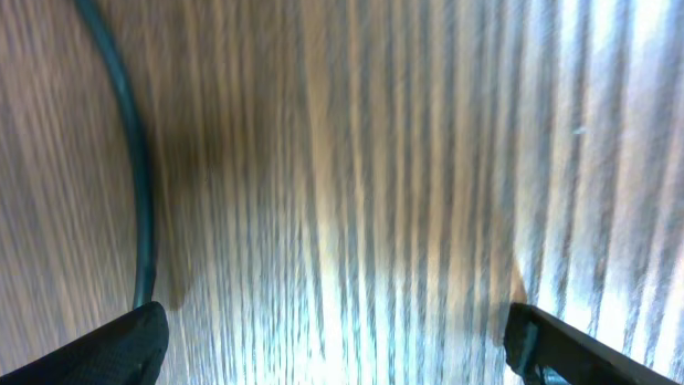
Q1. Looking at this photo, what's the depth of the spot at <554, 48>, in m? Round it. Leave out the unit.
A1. 0.08

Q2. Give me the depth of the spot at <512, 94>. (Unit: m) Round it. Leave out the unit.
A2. 0.08

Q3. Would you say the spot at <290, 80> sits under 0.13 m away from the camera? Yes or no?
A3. yes

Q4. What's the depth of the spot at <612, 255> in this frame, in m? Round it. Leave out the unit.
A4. 0.09

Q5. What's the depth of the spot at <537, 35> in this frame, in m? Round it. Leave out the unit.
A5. 0.08

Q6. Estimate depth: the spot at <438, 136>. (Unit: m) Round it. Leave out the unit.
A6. 0.08

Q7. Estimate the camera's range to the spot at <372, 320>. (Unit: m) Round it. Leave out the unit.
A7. 0.10

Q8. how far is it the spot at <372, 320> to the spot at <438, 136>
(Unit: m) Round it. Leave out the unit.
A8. 0.05

